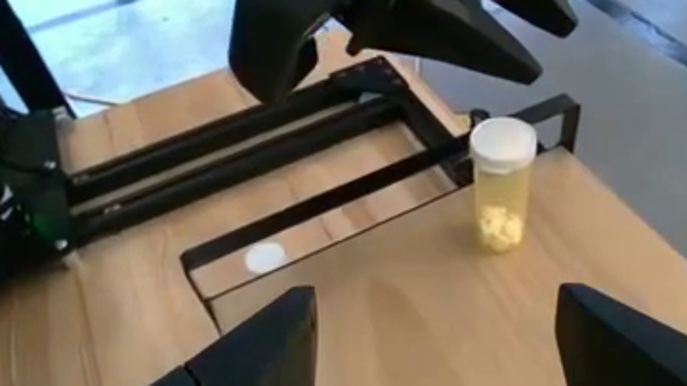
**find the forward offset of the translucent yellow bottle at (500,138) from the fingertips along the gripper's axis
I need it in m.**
0.160 m

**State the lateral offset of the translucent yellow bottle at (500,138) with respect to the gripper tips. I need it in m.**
Right by 0.037 m

